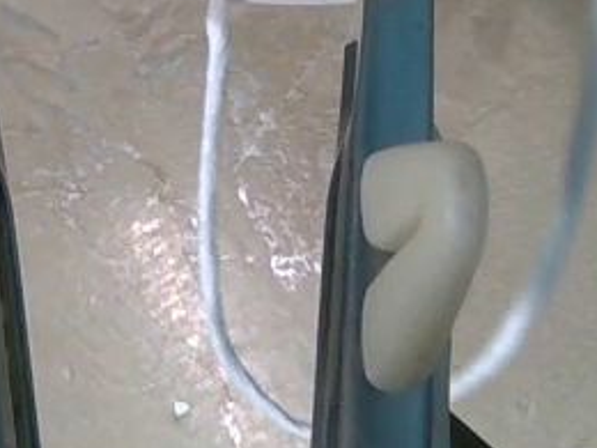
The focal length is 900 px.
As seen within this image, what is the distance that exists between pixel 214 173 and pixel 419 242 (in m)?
0.17

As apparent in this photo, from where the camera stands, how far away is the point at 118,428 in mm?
249

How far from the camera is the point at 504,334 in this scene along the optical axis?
8.44 inches

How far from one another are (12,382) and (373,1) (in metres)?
0.05

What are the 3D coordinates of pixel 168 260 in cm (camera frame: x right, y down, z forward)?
(-3.5, 1.0, 24.5)

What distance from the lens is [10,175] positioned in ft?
0.86

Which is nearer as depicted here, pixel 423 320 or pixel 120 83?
pixel 423 320

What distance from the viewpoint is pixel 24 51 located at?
260 millimetres

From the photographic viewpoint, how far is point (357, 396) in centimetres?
7.9

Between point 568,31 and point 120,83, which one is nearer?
point 568,31

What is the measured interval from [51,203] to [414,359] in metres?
0.20

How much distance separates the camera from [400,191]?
8.0cm

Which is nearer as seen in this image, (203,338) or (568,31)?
(568,31)

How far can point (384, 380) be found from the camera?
0.255 feet

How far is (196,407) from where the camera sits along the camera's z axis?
242 mm

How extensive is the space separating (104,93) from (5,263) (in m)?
0.17

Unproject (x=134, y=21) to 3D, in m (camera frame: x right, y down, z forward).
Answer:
(-0.046, -0.057, 0.248)

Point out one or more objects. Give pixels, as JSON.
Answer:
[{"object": "white string handle", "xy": [212, 171]}]
